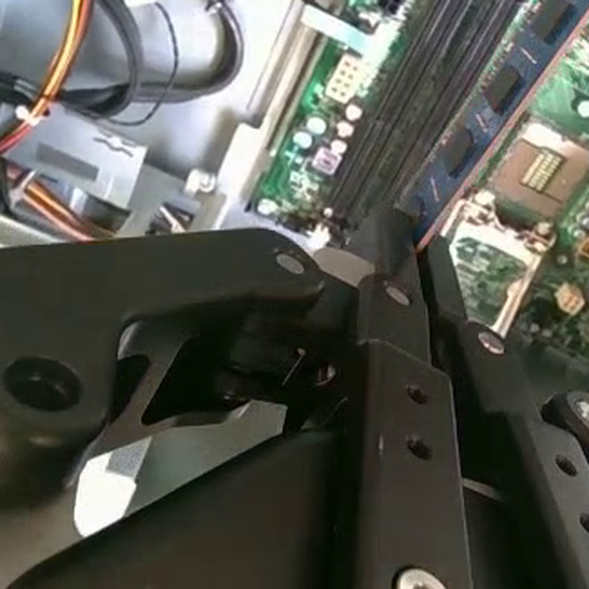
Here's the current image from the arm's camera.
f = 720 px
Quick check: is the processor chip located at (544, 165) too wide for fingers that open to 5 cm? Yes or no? no
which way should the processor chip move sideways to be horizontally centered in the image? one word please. left
